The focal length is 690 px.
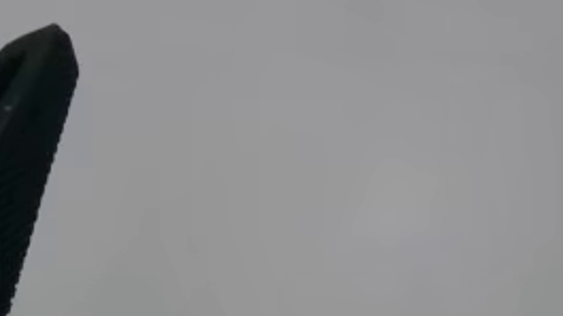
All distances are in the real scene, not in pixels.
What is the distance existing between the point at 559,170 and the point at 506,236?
0.043 m

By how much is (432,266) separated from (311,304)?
48 mm

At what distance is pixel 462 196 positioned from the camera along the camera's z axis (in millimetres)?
281

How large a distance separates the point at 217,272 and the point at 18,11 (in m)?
0.192

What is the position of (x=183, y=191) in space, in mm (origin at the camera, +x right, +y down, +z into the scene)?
(-39, 13, 283)

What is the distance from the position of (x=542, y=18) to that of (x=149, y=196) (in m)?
0.222

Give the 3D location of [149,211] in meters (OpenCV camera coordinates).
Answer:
(-0.052, 0.020, 0.277)

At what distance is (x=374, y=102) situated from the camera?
12.40 inches

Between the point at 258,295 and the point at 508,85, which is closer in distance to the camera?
the point at 258,295

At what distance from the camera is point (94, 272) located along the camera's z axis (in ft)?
0.851

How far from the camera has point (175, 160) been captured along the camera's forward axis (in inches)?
11.55

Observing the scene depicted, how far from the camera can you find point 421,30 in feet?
1.139

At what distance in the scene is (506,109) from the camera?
31.2 centimetres

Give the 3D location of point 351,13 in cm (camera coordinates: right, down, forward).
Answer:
(3.7, -7.6, 35.6)

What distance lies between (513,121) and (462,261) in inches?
3.13

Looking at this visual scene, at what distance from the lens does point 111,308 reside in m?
0.250

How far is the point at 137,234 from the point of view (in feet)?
0.884

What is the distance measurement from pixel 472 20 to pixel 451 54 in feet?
0.099

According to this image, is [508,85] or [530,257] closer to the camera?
[530,257]

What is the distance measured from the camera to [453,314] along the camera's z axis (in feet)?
0.818
